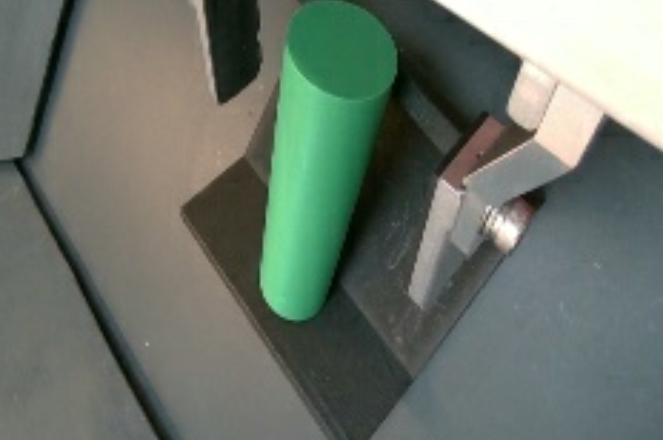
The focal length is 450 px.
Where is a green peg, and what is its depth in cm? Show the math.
Pixel: (318, 172)
Opposite edges: (273, 155), (366, 167)
Apparent span = √((366 − 273)² + (167 − 155)²) = 94 px
True span ≈ 3.0 cm
Distance from the camera = focal length × true span ÷ apparent span = 450 × 3.0 ÷ 94 = 14.4 cm
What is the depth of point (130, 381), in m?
0.309
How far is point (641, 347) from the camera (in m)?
0.157
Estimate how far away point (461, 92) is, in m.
0.182
